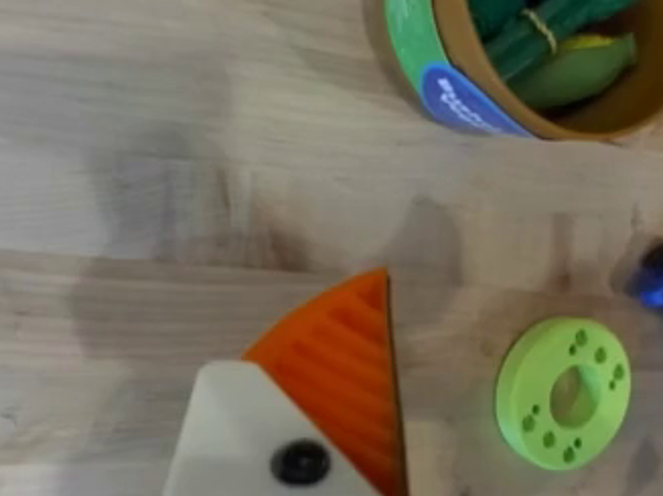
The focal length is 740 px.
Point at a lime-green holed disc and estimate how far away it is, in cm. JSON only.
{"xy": [568, 347], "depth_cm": 41.6}
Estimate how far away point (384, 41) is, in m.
0.369
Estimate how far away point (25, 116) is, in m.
0.303
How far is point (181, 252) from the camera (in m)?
0.337
